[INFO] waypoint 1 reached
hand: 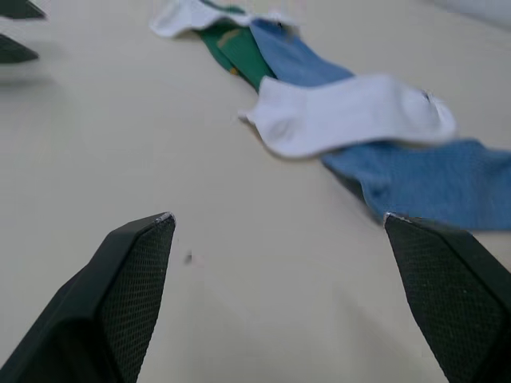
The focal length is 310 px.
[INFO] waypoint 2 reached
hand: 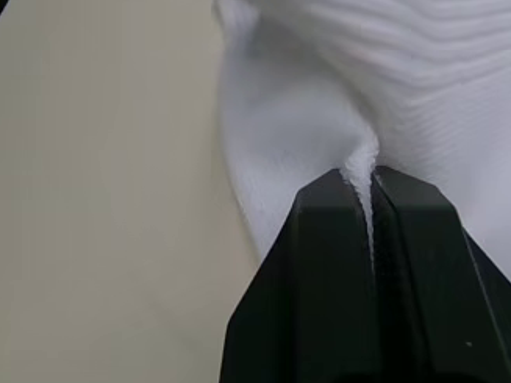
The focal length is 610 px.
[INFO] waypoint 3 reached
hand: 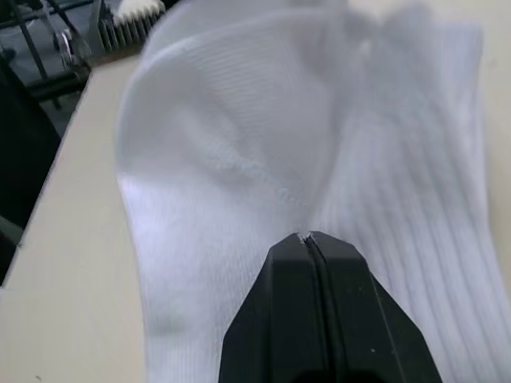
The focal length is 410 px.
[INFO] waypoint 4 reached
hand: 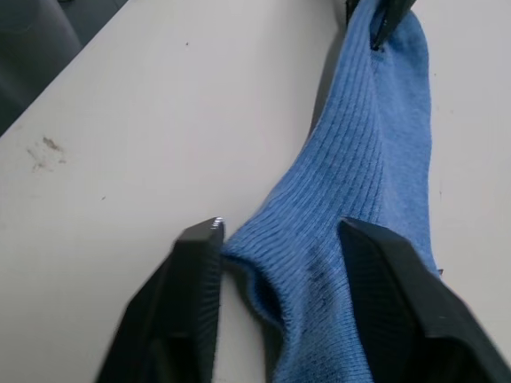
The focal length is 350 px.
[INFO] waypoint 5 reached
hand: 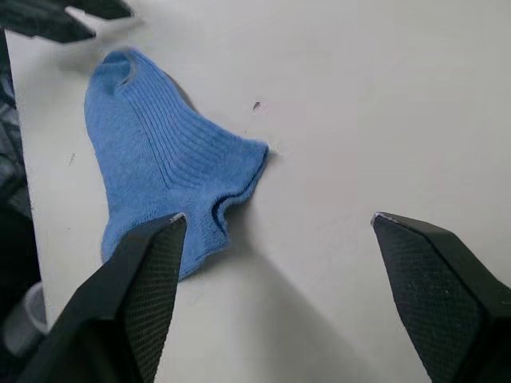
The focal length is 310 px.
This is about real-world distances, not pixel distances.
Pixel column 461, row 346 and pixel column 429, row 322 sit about 10 millimeters from each other.
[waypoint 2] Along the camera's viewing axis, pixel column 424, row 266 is 67 millimeters out.
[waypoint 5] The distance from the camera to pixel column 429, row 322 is 72 millimeters.
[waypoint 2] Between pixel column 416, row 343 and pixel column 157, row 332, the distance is 63 millimeters.
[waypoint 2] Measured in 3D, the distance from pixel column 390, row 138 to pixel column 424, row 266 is 33 millimeters.
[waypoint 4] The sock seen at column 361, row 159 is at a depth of 134 millimeters.
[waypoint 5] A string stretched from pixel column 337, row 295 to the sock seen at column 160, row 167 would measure 119 millimeters.
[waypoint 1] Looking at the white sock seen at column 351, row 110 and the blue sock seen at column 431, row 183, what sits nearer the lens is the blue sock.
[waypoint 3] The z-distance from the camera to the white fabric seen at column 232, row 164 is 114 millimeters.
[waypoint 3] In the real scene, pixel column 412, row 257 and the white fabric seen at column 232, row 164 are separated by 52 millimeters, point to point.
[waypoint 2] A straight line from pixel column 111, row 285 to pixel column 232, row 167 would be 31 millimeters long.
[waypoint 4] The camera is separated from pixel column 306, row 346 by 98 millimeters.
